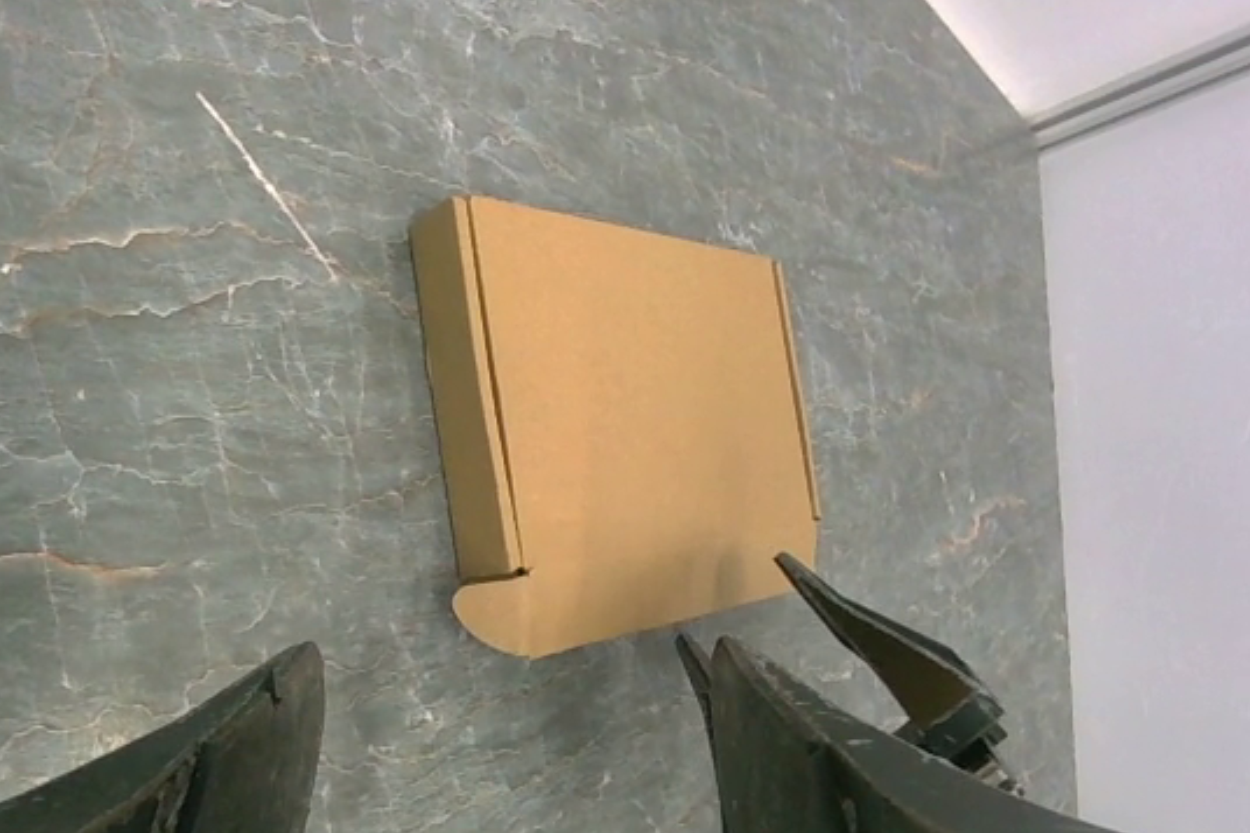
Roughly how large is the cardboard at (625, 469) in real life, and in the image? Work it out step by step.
Actual size ≈ 15.8 cm
Opposite edges: (596, 222), (645, 628)
Size in the image = sqrt((645 - 596)^2 + (628 - 222)^2) = 409 px
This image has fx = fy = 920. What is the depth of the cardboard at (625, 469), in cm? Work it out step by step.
Depth = focal length * actual size / size in the image = 920 * 15.8 / 409 = 35.5 cm
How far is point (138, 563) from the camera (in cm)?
25.7
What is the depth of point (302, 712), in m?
0.135
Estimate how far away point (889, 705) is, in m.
0.538
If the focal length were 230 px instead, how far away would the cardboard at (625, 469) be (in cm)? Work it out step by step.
Depth = focal length * actual size / size in the image = 230 * 15.8 / 409 = 8.9 cm
